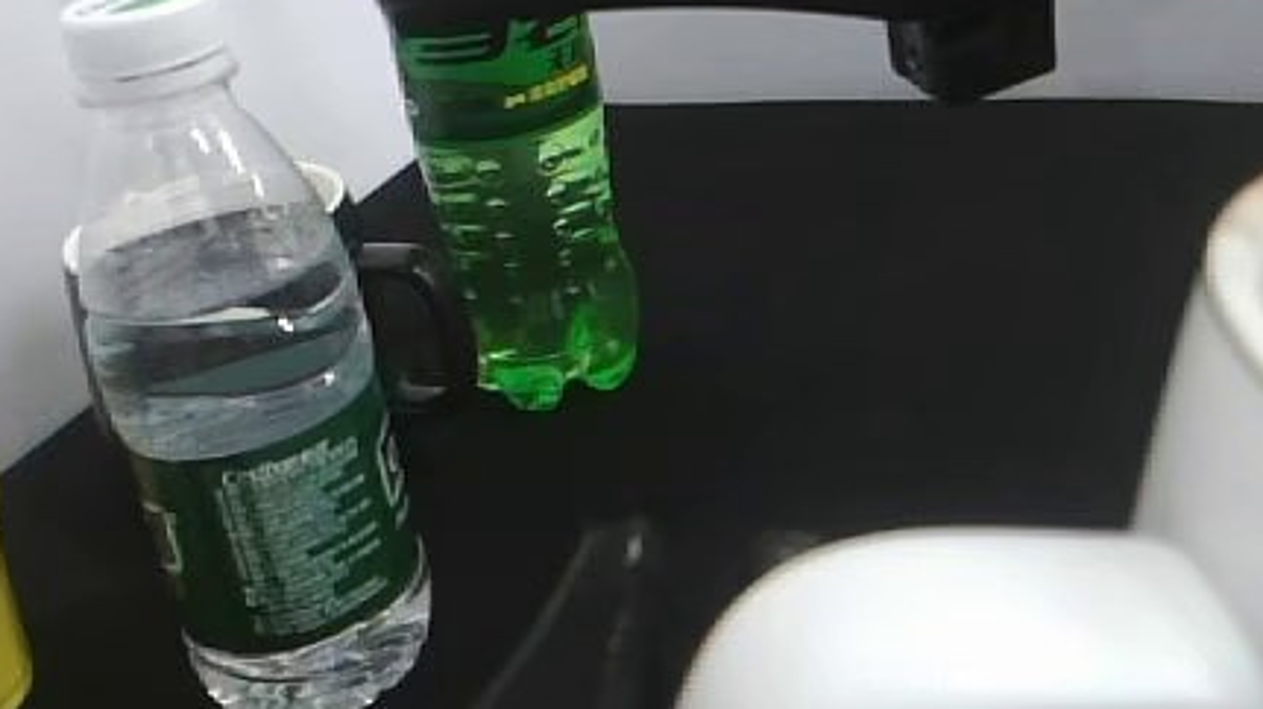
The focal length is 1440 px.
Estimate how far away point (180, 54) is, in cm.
30.9
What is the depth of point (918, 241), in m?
0.55
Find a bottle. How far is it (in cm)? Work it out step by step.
Pixel: (230, 326)
Edge pixels: (104, 388), (360, 315)
Apparent size = sqrt((360 - 104)^2 + (388 - 315)^2) = 266 px
Physical size: about 5.7 cm
Distance = focal length * physical size / apparent size = 1440 * 5.7 / 266 = 30.9 cm
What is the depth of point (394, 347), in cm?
45.3
